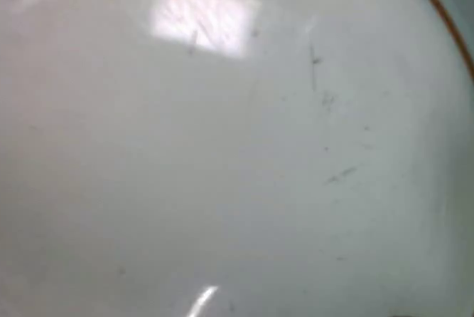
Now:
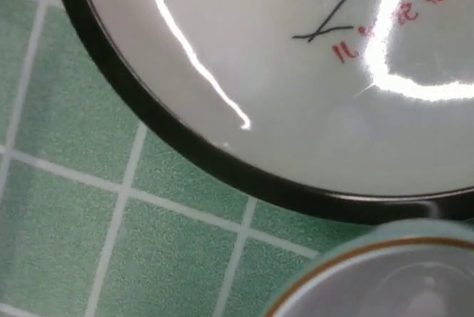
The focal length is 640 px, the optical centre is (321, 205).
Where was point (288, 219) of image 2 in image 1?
out of view
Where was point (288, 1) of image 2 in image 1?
out of view
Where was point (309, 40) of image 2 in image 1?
out of view
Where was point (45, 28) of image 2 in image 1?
out of view
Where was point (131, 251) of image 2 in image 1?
out of view
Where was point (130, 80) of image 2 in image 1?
out of view
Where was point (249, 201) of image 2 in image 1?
out of view
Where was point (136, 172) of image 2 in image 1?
out of view
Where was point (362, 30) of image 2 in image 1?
out of view
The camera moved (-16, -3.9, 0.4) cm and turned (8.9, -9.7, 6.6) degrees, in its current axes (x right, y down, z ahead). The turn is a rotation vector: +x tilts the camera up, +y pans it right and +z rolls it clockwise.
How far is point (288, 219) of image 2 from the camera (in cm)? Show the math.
In image 1: out of view, so can't triangulate
Depth by eye ≈ 18.6 cm
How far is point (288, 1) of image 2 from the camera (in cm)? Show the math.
In image 1: out of view, so can't triangulate
Depth by eye ≈ 17.5 cm
